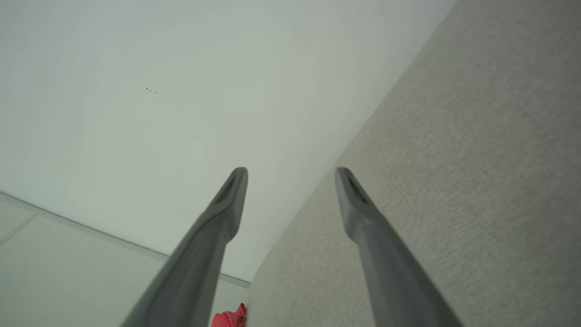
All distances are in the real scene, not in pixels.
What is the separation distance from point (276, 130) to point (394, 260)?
1.956 feet

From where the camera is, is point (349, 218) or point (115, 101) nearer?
point (349, 218)

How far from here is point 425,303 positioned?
0.053 m

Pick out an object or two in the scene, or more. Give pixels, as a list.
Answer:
- red garment (231, 317)

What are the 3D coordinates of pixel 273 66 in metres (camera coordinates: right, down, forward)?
(-0.040, -0.238, 0.550)

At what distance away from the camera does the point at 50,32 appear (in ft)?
1.816

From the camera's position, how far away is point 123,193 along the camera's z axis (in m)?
0.860

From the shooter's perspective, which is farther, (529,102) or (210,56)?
(210,56)

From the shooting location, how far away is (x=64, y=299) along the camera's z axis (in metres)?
0.777

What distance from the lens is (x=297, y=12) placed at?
19.06 inches

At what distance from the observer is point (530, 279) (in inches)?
4.75

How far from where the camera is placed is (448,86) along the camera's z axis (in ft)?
0.811

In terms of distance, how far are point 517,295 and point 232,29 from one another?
61.8 centimetres

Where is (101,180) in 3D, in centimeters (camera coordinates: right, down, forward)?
(-72.4, 7.2, 83.3)

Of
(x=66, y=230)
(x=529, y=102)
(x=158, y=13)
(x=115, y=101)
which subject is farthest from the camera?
(x=66, y=230)

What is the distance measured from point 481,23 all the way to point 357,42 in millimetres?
293

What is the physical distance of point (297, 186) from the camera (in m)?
0.745

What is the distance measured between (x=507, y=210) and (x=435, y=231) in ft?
0.181
